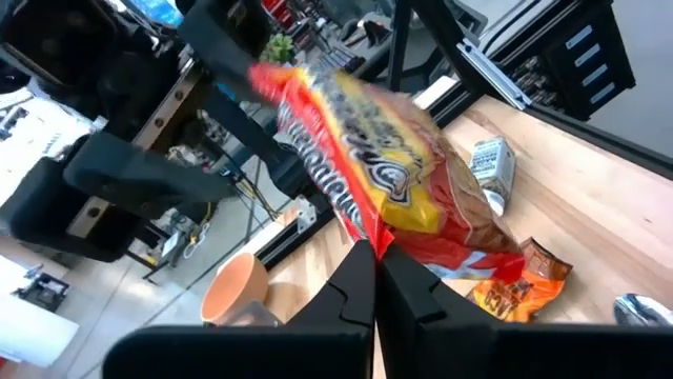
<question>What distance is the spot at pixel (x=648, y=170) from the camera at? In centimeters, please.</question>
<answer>roughly 33.5 centimeters</answer>
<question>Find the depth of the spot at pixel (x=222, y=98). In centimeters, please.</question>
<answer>roughly 56.5 centimeters</answer>
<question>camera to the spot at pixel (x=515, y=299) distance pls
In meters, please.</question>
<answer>roughly 0.331 meters</answer>
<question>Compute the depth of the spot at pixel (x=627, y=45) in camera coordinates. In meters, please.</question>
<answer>roughly 0.594 meters</answer>
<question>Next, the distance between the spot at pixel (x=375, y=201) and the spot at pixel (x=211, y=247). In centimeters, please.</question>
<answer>roughly 426.5 centimeters</answer>
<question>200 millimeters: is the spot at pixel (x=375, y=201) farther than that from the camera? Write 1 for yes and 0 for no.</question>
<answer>0</answer>
